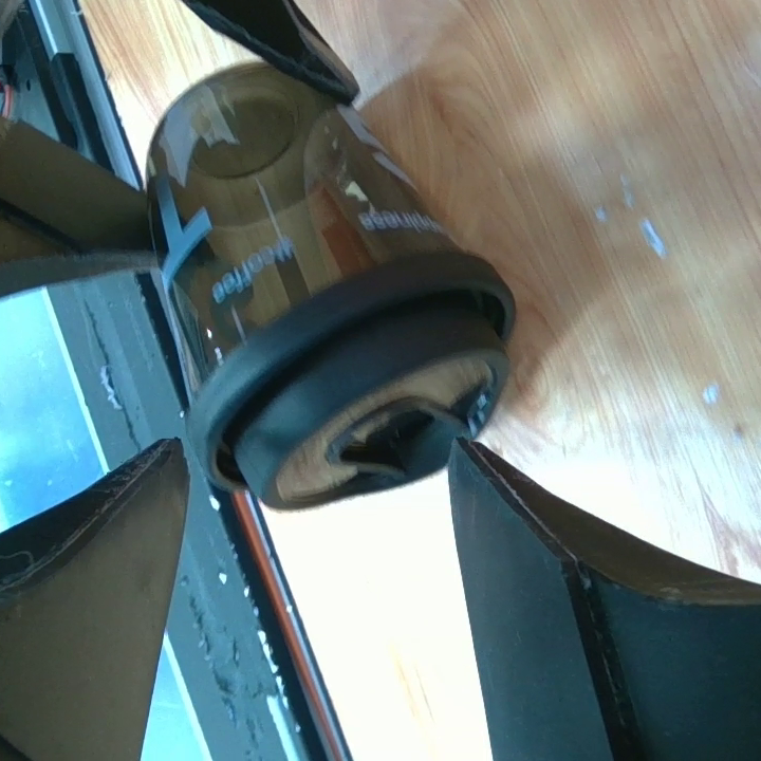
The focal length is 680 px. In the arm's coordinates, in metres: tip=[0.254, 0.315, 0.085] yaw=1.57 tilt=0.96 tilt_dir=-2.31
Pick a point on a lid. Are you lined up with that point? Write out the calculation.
Lid: at (349, 382)
Where the gripper would land if lowered vertically: (325, 452)
Gap right in the image ≈ 0.007 m
Gap up in the image ≈ 0.019 m
Image right, in the arm's axes = (cos(yaw), sin(yaw)) = (cos(1.57), sin(1.57)) = (0.001, 1.000)
Image up, in the arm's axes = (-sin(yaw), cos(yaw)) = (-1.000, 0.001)
Move = gap right × image right + gap up × image up = 0.007 × (0.001, 1.000) + 0.019 × (-1.000, 0.001) = (-0.019, 0.007) m
Target = tip + move = (0.254, 0.315) + (-0.019, 0.007) = (0.235, 0.322) m
Length of the move = √((-0.019)² + 0.007²) = 0.02025 m
Lined up (within 0.02 m)? 0.02025 ≥ 0.02, so no
